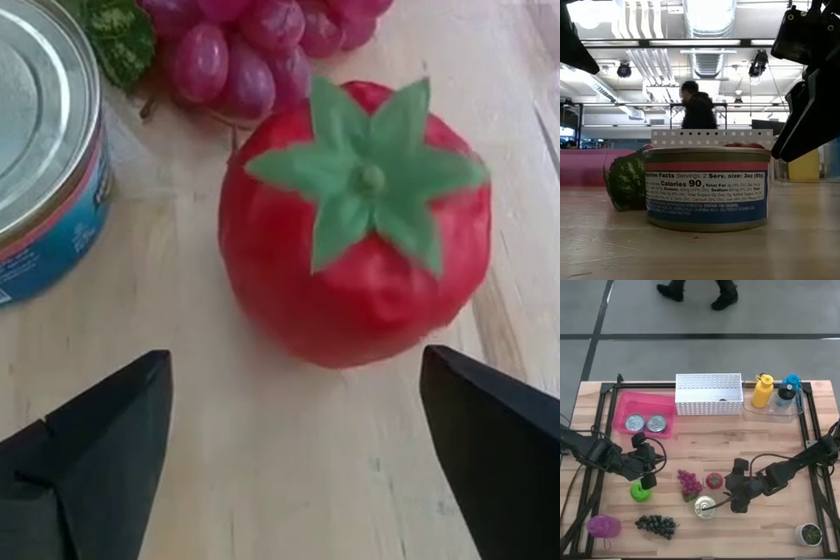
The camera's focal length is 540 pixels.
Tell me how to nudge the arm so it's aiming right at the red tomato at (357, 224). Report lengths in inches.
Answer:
Right: 0.3 inches and up: 1.2 inches
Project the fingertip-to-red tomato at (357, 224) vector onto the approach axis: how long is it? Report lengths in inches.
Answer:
0.3 inches
